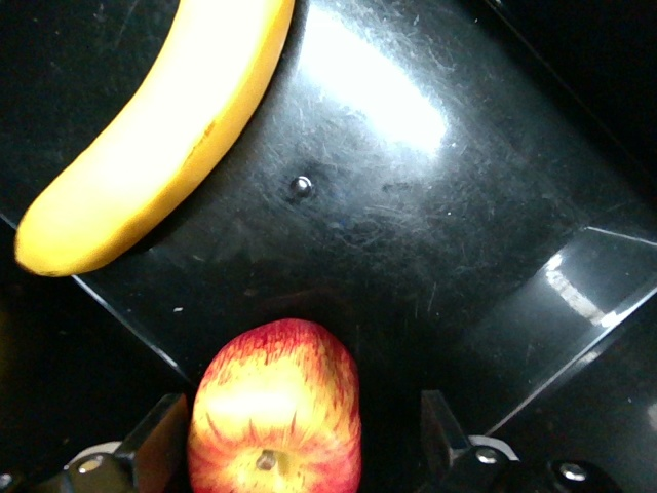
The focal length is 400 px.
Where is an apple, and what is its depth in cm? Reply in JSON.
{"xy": [274, 428], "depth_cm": 13.1}
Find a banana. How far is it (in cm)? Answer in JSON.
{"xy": [199, 95], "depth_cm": 13.8}
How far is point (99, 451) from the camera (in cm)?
11.3
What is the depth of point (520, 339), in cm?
18.8
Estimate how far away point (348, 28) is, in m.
0.17
